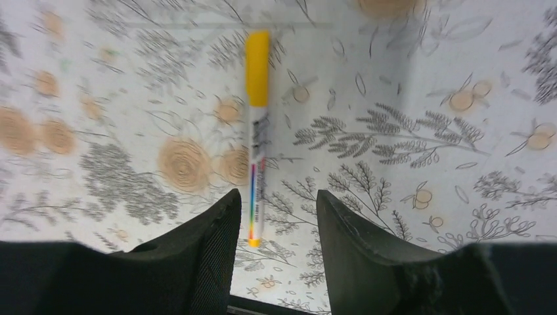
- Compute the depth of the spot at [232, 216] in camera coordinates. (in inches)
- It's 4.7in away.
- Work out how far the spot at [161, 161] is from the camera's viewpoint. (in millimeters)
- About 205mm.
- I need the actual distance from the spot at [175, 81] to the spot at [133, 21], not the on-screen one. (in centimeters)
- Approximately 4.3cm.
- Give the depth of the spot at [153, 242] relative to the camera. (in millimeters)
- It's roughly 79mm from the lens.
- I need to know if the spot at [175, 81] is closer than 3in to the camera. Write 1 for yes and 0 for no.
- 0
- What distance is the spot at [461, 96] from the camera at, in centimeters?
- It's roughly 15.4cm from the lens.
